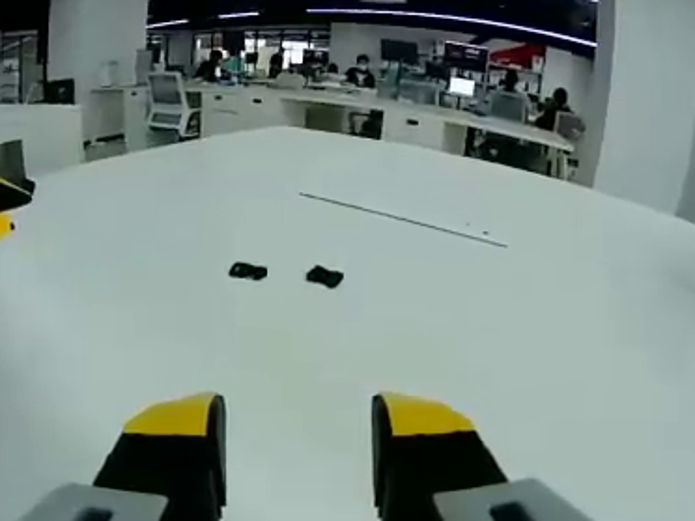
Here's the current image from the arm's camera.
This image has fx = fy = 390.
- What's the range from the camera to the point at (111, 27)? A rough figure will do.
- 140 in
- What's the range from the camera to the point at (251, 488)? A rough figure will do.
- 6 in
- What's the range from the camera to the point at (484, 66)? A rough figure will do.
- 173 in
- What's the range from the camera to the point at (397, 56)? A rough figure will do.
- 195 in
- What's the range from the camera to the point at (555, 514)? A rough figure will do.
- 2 in
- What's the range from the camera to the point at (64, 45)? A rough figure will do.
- 136 in
